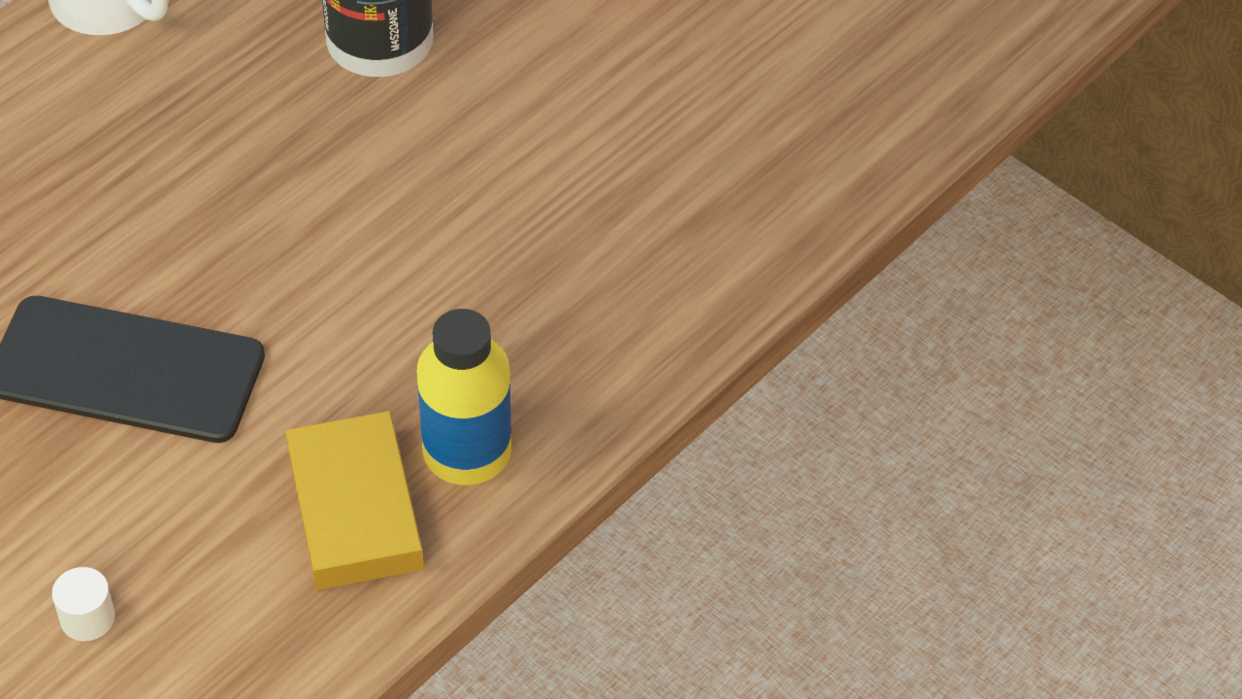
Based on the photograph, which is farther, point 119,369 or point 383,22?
point 383,22

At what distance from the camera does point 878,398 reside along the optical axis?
248.4 cm

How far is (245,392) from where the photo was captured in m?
1.441

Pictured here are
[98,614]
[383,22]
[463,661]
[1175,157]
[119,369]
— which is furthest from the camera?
[1175,157]

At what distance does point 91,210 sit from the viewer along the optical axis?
1526 millimetres

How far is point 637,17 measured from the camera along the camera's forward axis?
1.627m

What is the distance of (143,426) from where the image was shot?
56.37 inches

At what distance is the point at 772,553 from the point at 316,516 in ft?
3.441

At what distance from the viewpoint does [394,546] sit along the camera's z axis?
136.8cm

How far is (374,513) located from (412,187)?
24.3 centimetres

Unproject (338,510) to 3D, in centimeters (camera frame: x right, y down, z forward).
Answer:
(-15.0, 8.5, 138.1)

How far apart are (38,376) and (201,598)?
0.560 feet

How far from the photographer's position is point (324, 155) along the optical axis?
1.555 metres

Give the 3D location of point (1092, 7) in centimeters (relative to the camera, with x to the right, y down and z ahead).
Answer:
(29.6, -21.5, 164.1)

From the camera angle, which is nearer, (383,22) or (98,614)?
(98,614)

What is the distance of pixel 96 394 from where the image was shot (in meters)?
1.438

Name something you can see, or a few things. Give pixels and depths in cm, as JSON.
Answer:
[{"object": "bottle", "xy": [464, 400], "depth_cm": 135.6}, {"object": "phone", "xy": [128, 368], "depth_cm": 144.9}]

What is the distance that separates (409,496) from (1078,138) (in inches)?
53.06
